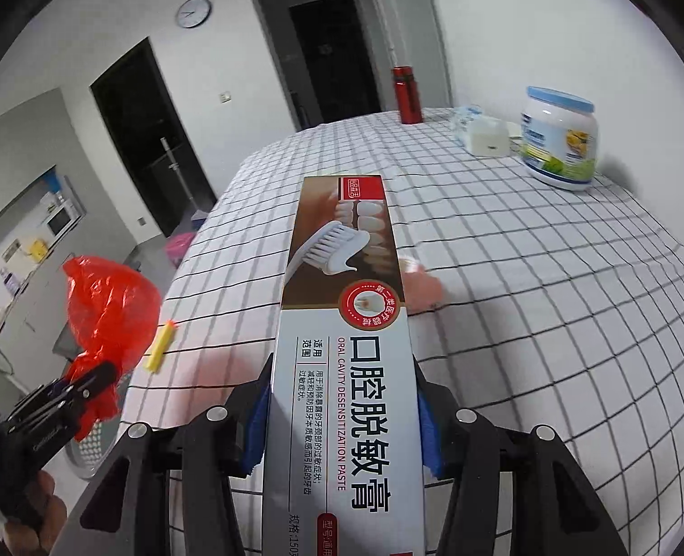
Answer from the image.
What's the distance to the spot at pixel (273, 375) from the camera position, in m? 0.10
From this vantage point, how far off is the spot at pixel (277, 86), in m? 1.73
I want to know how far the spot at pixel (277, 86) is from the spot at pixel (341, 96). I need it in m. 1.59
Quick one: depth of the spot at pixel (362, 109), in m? 3.14
